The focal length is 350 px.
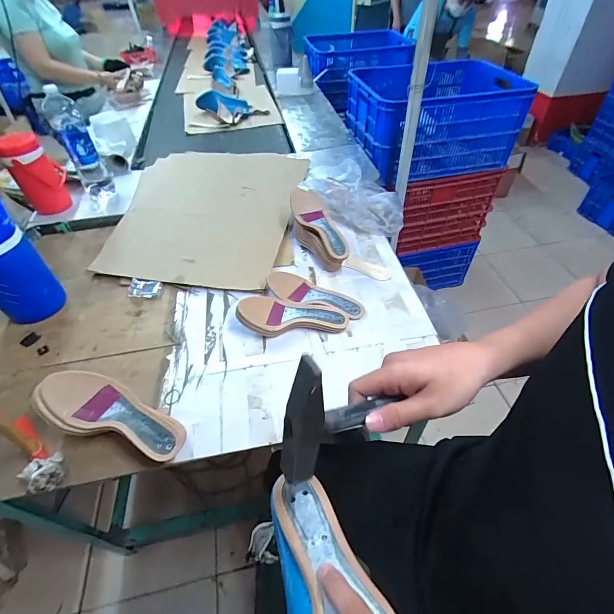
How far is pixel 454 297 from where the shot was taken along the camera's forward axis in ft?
6.143

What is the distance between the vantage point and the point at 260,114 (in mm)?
1686

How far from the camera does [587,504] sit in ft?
0.985

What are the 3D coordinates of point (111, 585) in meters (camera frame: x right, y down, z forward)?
(-0.613, 0.875, 1.145)

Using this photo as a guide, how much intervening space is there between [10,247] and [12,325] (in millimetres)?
197

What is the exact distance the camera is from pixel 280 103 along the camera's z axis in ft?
5.960

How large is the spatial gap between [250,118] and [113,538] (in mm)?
1749

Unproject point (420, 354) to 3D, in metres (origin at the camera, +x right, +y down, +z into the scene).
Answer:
(0.115, 0.047, 0.348)

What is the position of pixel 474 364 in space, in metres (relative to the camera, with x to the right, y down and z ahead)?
(0.161, 0.055, 0.329)

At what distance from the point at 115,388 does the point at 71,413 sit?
0.242 feet

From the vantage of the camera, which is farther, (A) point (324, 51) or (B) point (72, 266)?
(A) point (324, 51)

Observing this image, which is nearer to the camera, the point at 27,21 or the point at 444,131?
the point at 444,131

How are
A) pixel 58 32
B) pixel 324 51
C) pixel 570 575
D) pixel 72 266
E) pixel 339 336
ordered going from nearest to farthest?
pixel 570 575, pixel 339 336, pixel 72 266, pixel 58 32, pixel 324 51

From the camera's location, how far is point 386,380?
333 mm

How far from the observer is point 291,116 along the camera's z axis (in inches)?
64.34

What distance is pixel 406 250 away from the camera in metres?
1.644

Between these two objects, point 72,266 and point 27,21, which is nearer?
point 72,266

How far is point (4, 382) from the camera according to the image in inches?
29.15

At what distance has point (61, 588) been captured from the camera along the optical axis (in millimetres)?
1236

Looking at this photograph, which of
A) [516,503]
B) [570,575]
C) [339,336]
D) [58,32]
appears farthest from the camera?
[58,32]

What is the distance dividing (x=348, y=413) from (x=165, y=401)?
1.564ft

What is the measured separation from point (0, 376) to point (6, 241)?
28.5cm

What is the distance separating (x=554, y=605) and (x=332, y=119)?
1.729 m
